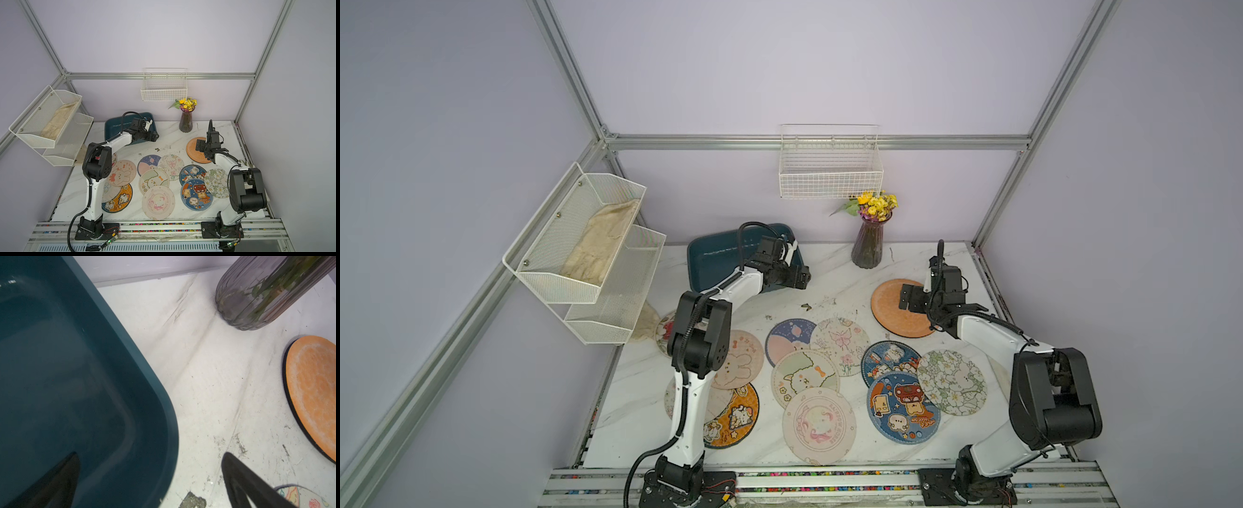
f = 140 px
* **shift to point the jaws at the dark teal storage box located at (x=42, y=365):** Left by 0.113 m; up by 0.036 m
